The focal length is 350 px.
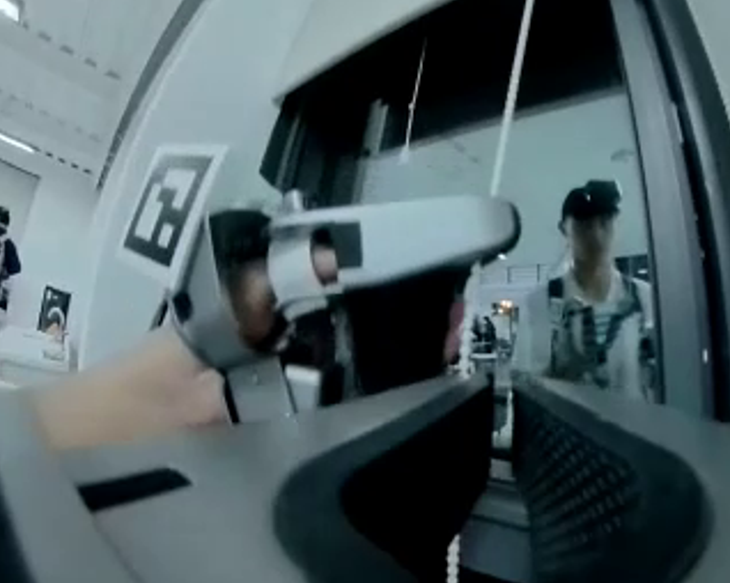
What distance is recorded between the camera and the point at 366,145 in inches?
32.58

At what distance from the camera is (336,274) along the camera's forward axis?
146 millimetres

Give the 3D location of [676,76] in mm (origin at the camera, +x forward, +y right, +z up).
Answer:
(172, 251, 177)

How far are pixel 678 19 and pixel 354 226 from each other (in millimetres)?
353

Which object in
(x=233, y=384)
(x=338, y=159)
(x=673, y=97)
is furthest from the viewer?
(x=338, y=159)

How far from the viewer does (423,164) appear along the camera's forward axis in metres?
0.680

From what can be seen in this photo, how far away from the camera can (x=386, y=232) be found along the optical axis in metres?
0.138

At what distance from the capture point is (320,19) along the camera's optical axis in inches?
26.49

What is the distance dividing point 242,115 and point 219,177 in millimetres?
645

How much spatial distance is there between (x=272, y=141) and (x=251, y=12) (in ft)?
0.987

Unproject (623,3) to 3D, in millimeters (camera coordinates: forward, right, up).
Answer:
(230, 272, 330)

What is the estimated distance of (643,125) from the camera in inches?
8.68

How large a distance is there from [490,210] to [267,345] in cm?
11.3

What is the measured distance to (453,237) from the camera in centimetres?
13.5

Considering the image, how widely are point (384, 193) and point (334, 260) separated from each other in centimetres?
63.7

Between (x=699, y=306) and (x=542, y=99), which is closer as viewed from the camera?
(x=699, y=306)

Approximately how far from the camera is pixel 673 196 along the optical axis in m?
0.202

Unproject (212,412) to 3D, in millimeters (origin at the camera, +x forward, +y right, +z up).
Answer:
(182, -77, -60)

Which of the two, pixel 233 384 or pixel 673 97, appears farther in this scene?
pixel 673 97

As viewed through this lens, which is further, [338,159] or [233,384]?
[338,159]

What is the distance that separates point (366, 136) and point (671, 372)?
2.669ft

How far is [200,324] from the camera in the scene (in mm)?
149

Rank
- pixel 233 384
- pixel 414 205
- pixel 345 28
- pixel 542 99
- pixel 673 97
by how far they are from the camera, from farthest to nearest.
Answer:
pixel 345 28 → pixel 542 99 → pixel 673 97 → pixel 233 384 → pixel 414 205
